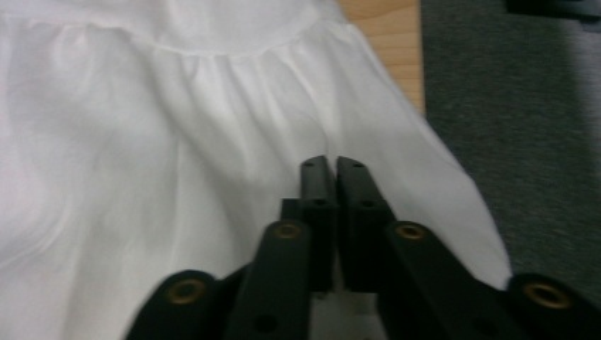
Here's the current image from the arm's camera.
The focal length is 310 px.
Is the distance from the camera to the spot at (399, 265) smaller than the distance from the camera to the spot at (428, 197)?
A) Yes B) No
A
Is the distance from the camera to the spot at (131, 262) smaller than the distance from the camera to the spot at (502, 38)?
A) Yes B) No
A
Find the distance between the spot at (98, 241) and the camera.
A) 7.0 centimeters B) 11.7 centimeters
B
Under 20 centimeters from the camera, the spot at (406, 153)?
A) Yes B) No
A
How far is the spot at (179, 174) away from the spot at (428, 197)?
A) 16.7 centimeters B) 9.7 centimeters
B
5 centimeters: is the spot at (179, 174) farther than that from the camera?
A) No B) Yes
B
